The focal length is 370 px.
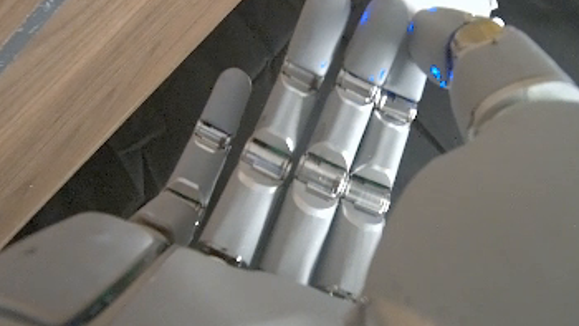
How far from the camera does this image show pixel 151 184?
631mm

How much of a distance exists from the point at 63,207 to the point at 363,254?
66.9cm

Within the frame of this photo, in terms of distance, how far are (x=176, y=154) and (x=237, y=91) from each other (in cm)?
51.7

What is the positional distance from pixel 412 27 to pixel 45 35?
349mm

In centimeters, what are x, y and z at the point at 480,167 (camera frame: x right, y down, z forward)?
(3.2, 0.1, 5.9)

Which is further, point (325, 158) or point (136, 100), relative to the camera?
point (136, 100)

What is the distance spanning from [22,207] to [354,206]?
0.586 m

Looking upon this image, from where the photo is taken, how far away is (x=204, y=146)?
13.3cm

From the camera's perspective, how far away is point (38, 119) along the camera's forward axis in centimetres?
42.3

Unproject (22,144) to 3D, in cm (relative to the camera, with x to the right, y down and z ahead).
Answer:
(-30.3, -1.7, 43.4)

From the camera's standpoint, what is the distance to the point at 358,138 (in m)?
0.117

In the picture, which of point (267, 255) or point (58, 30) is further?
point (58, 30)

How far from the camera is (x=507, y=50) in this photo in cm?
8.4

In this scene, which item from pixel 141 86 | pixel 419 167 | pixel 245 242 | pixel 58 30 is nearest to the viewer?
pixel 245 242

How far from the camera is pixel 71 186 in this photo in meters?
0.640

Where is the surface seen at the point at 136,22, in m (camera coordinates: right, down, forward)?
(-0.168, -0.141, 0.424)

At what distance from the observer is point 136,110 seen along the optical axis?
63.3 cm

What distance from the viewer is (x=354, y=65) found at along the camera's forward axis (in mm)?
112

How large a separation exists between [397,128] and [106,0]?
35.1 cm

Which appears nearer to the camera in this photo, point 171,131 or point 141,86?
point 141,86

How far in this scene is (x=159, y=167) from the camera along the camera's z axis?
2.066 ft

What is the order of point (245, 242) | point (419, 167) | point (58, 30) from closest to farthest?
point (245, 242) → point (58, 30) → point (419, 167)

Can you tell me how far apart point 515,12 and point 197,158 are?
2.076ft
